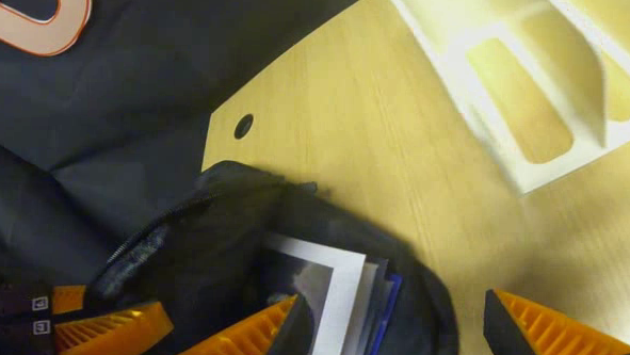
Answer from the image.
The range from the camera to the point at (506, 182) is 258 millimetres.
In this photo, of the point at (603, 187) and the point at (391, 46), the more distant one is the point at (391, 46).
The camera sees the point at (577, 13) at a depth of 243 millimetres.
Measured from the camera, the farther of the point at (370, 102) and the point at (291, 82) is the point at (291, 82).
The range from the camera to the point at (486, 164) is 279 millimetres.
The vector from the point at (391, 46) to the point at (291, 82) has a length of 207 millimetres.
